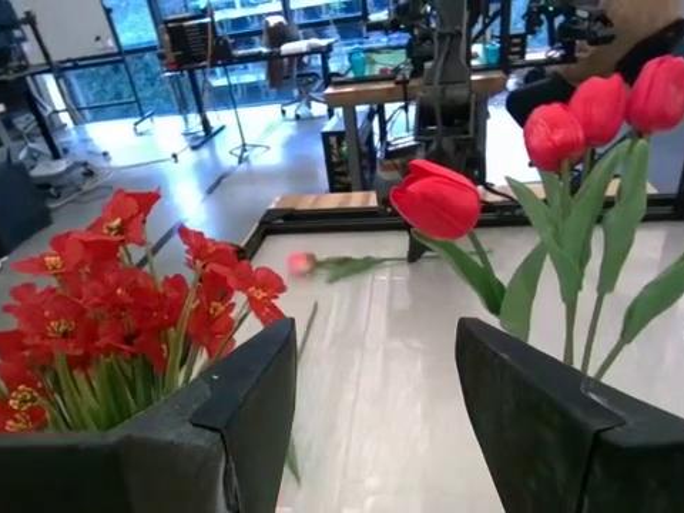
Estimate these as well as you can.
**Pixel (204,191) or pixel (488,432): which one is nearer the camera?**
Pixel (488,432)

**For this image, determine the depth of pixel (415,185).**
23 cm

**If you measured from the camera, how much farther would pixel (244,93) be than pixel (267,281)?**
424 cm

